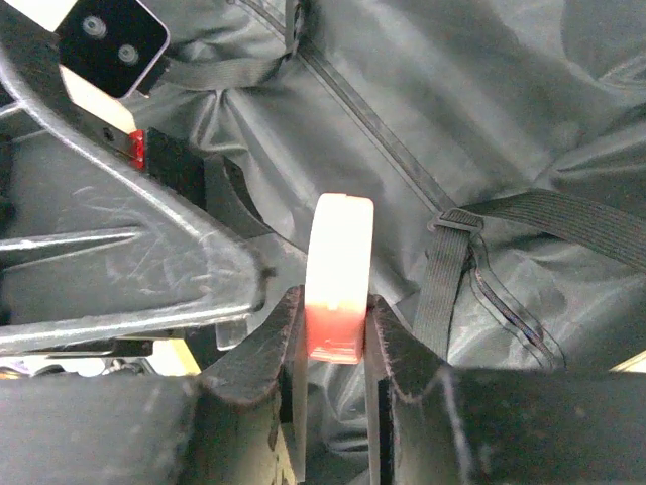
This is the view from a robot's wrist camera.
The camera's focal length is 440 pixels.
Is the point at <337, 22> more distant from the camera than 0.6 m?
no
